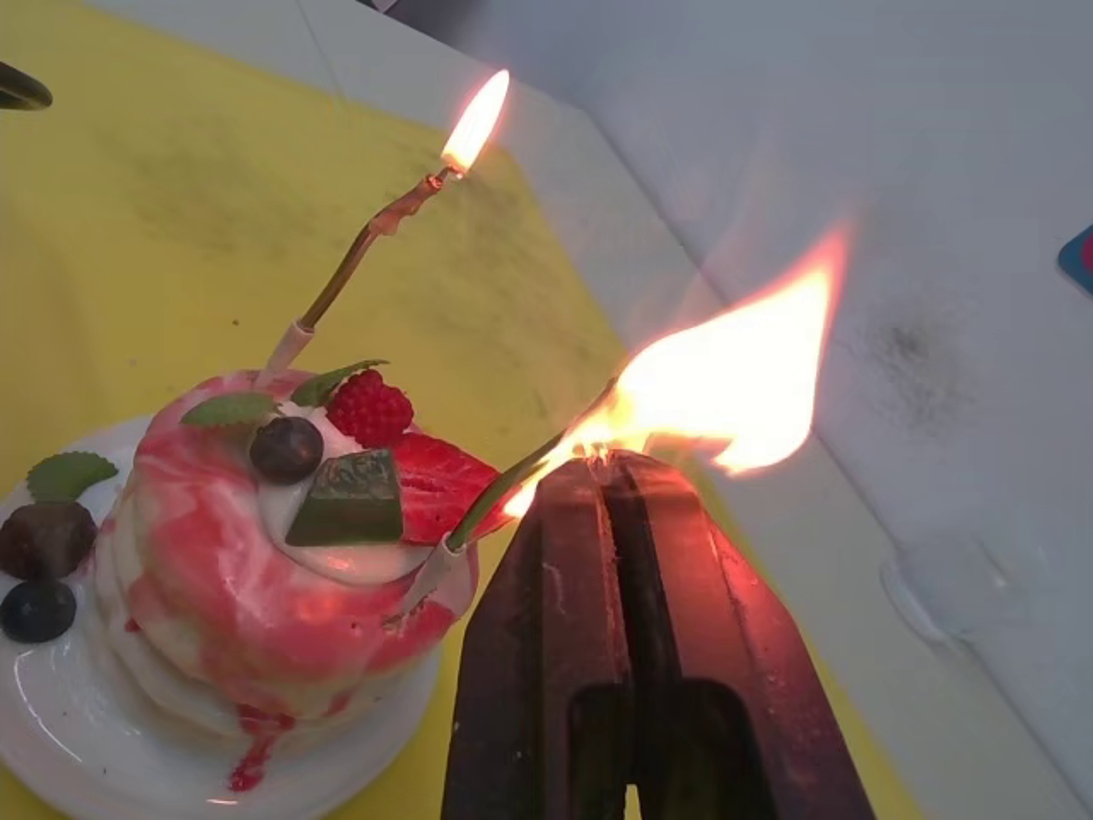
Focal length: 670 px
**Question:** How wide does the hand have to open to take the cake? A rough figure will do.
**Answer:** 86 millimeters.

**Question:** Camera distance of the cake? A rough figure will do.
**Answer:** 132 millimeters.

